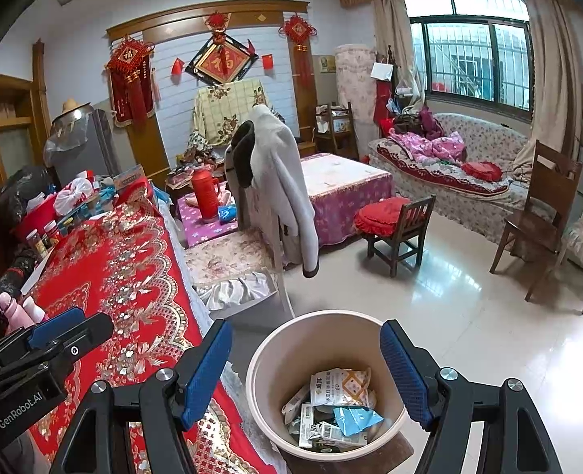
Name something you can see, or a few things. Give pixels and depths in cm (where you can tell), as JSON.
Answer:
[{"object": "red tablecloth", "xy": [131, 264], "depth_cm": 58.9}, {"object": "bin", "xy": [324, 348], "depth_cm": 46.5}, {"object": "trash bucket", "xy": [260, 361], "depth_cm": 37.2}, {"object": "glossy floor", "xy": [482, 304], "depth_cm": 112.2}, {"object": "barred window", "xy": [472, 49]}]

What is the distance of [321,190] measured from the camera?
1.599 metres

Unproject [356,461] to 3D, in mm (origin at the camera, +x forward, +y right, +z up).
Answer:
(352, 133, -471)

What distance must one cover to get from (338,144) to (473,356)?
290.7cm

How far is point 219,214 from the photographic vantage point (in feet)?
4.519

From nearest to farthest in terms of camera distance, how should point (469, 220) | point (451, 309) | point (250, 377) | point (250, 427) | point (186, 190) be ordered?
1. point (250, 427)
2. point (250, 377)
3. point (451, 309)
4. point (469, 220)
5. point (186, 190)

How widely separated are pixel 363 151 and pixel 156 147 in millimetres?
2629

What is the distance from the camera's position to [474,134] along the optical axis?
6.243ft

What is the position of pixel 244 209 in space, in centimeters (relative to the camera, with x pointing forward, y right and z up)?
(122.6, -23.4, 13.6)

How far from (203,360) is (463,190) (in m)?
2.184

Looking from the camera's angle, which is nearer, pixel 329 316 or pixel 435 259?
pixel 329 316

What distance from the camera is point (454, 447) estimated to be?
39 mm

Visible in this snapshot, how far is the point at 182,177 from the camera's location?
7.983 ft

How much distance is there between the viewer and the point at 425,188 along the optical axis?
6.642 ft

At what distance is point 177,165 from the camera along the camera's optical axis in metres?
2.566

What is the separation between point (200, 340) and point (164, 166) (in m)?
2.730

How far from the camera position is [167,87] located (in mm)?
2171

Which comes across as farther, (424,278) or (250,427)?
(424,278)
